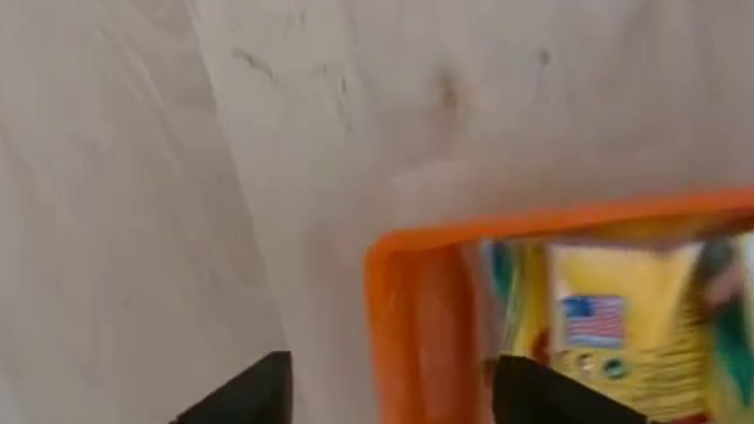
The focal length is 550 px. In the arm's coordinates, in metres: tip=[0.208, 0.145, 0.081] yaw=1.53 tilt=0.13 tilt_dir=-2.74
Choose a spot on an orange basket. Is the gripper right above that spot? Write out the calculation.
Orange basket: pixel (642, 225)
Where the gripper would land: (387, 322)
Error right in the picture ~ 0.064 m
Error up in the picture ~ 0.025 m
Picture right, in the arm's axes = (cos(yaw), sin(yaw)) = (cos(1.53), sin(1.53)) = (0.041, 0.999)
Picture up, in the arm's axes = (-sin(yaw), cos(yaw)) = (-0.999, 0.041)
Move = error right * picture right + error up * picture up = 0.064 * (0.041, 0.999) + 0.025 * (-0.999, 0.041) = (-0.022, 0.065) m
New position = tip + move = (0.208, 0.145) + (-0.022, 0.065) = (0.186, 0.210) m
Length of the move = sqrt((-0.022)**2 + 0.065**2) = 0.069 m
Lined up (within 0.02 m)? 0.069 >= 0.02, so no
